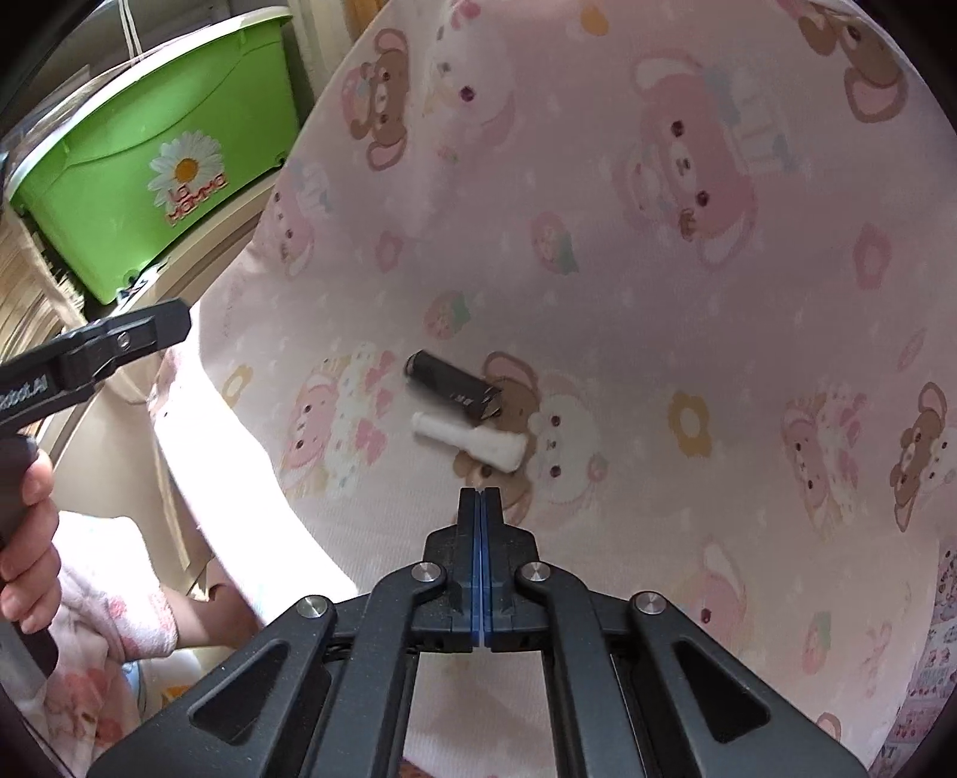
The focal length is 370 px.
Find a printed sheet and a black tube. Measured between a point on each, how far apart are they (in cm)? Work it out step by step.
Printed sheet: at (658, 300), depth ~ 15.0 cm
Black tube: at (453, 386), depth ~ 17.1 cm
Gap in the image plane ~ 10.3 cm
Depth gap = 17.1 - 15.0 = 2.1 cm
Distance = sqrt(gap in the image plane**2 + depth gap**2) = sqrt(10.3**2 + 2.1**2) = 10.5 cm
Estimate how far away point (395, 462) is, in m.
0.17
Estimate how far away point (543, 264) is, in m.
0.17
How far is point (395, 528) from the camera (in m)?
0.15
